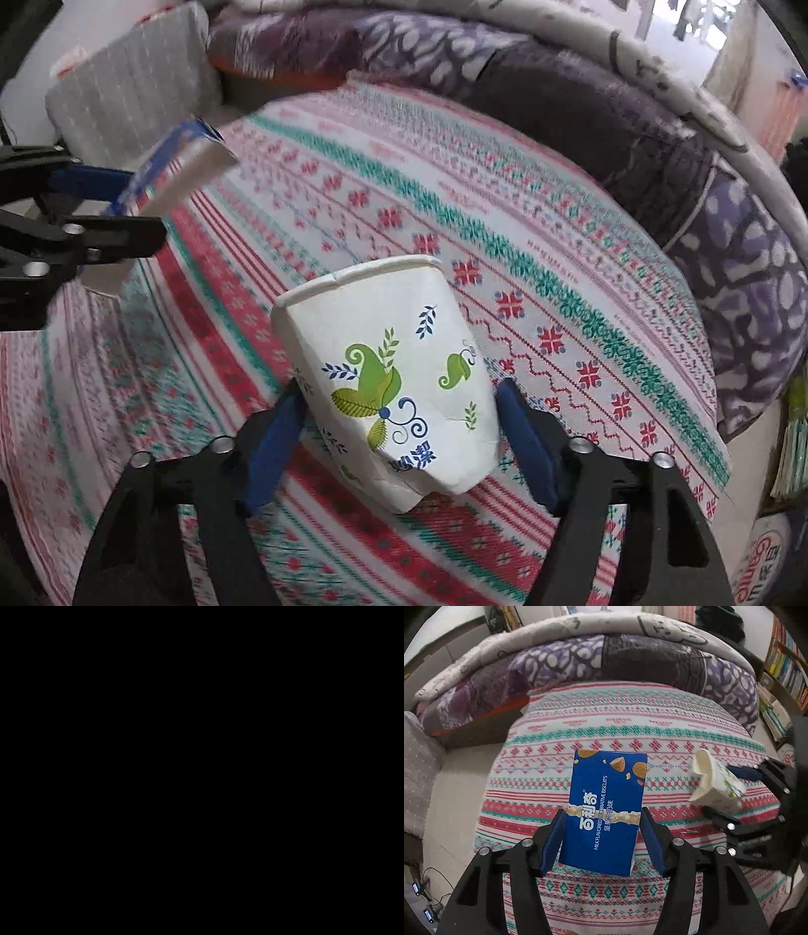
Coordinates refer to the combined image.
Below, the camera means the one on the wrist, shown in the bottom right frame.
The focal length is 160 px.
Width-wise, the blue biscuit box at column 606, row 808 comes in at 5.2 centimeters.
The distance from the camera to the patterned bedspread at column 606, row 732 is 23.1 centimeters.
